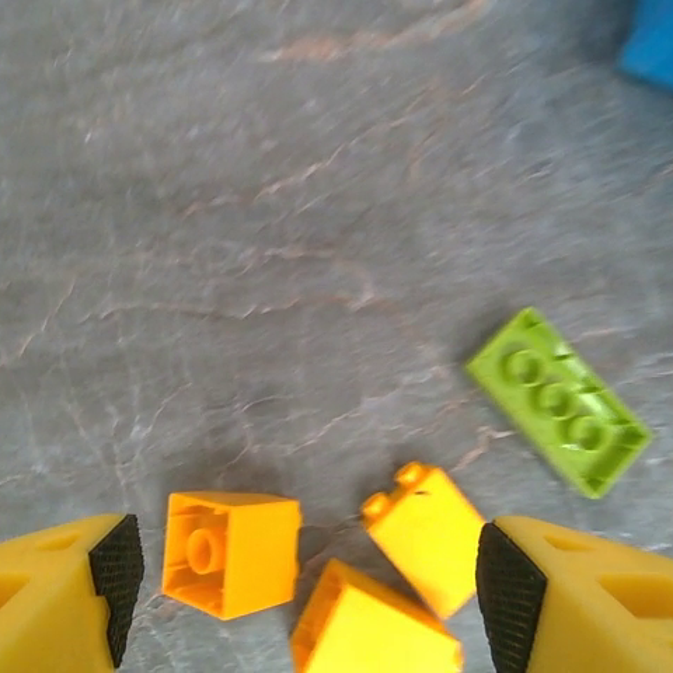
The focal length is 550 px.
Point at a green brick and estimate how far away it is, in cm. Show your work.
Location: (588, 435)
Edge pixels: (495, 335), (623, 471)
Size in pixels = √((623 − 495)² + (471 − 335)²) = 187 px
Physical size ≈ 6.5 cm
Distance = focal length × physical size ÷ size in pixels = 550 × 6.5 ÷ 187 = 19.1 cm
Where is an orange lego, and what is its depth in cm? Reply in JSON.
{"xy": [230, 560], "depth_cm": 15.8}
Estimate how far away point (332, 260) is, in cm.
20.5
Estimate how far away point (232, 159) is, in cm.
20.6
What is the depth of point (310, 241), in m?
0.205
